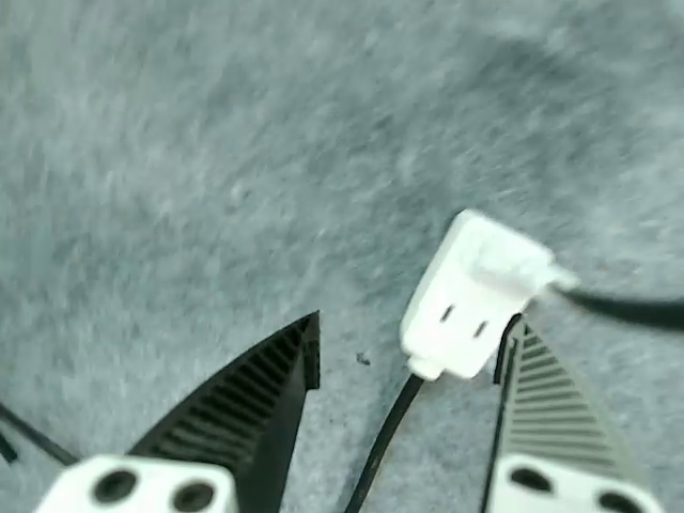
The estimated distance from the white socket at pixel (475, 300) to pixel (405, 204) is 3.8 centimetres.
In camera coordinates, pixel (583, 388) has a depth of 9.8 centimetres.
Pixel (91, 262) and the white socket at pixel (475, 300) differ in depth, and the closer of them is the white socket at pixel (475, 300).
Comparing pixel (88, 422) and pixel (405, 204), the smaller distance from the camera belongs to pixel (405, 204).
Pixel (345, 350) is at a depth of 17.7 centimetres.
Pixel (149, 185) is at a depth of 16.7 centimetres.
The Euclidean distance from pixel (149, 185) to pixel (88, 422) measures 10.2 centimetres.
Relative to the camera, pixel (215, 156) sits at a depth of 16.3 centimetres.
